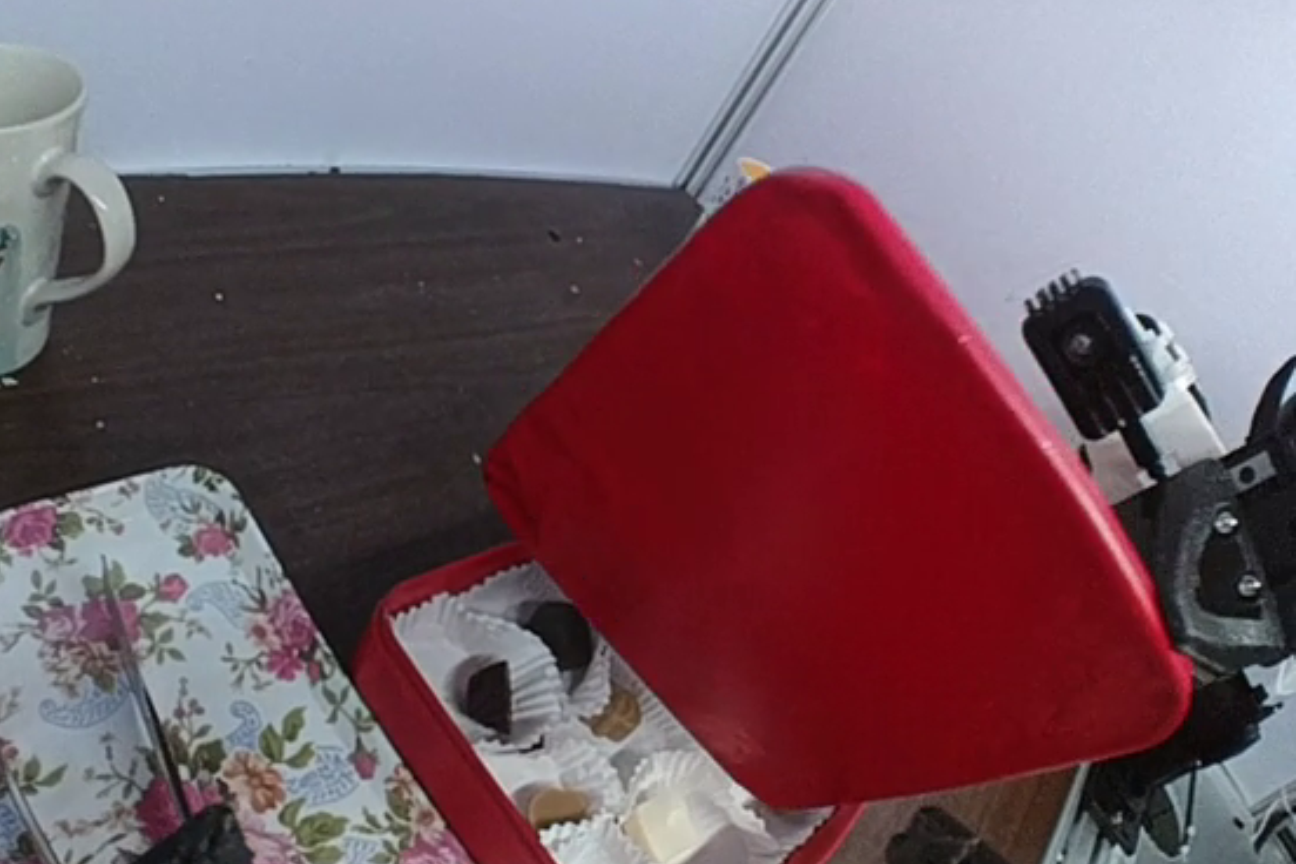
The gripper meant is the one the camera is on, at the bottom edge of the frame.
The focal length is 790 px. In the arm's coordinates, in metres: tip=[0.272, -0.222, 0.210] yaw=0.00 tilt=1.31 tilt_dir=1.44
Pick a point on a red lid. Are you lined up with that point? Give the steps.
Red lid: pixel (787, 482)
Where the gripper would land, going straight down: below the image
Offset right in the image ~ 0.069 m
Offset up in the image ~ 0.111 m
Image right, in the arm's axes = (cos(yaw), sin(yaw)) = (cos(0.00), sin(0.00)) = (1.000, 0.000)
Image up, in the arm's axes = (-sin(yaw), cos(yaw)) = (0.000, 1.000)
Move = offset right * image right + offset up * image up = 0.069 * (1.000, 0.000) + 0.111 * (0.000, 1.000) = (0.069, 0.111) m
Goal = tip + move = (0.272, -0.222) + (0.069, 0.111) = (0.341, -0.111) m
Length of the move = sqrt(0.069**2 + 0.111**2) = 0.131 m
Lined up (within 0.02 m)? 0.131 >= 0.02, so no
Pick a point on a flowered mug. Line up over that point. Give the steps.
Flowered mug: pixel (5, 95)
Where the gripper would land, going straight down: below the image
Offset right in the image ~ -0.250 m
Offset up in the image ~ 0.275 m
Image right, in the arm's axes = (cos(yaw), sin(yaw)) = (cos(0.00), sin(0.00)) = (1.000, 0.000)
Image up, in the arm's axes = (-sin(yaw), cos(yaw)) = (0.000, 1.000)
Move = offset right * image right + offset up * image up = -0.250 * (1.000, 0.000) + 0.275 * (0.000, 1.000) = (-0.250, 0.275) m
Goal = tip + move = (0.272, -0.222) + (-0.250, 0.275) = (0.022, 0.053) m
Length of the move = sqrt((-0.250)**2 + 0.275**2) = 0.372 m
Lined up before the move (within 0.02 m)? 0.372 >= 0.02, so no
